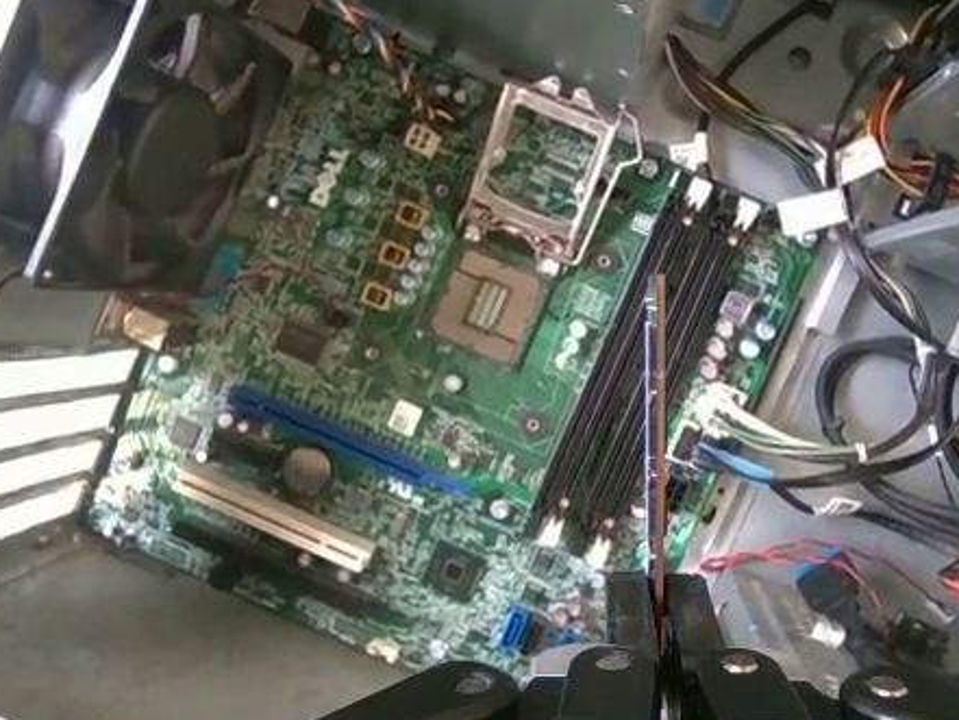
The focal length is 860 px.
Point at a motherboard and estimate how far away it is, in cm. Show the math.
Pixel: (385, 444)
Edges: (343, 639), (576, 100)
Apparent span = sqrt((576 - 343)^2 + (639 - 100)^2) = 587 px
Physical span: about 24.6 cm
Depth = focal length * physical span / apparent span = 860 * 24.6 / 587 = 36.0 cm
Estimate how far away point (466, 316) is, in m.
0.360
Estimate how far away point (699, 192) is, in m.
0.343
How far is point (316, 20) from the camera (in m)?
0.356
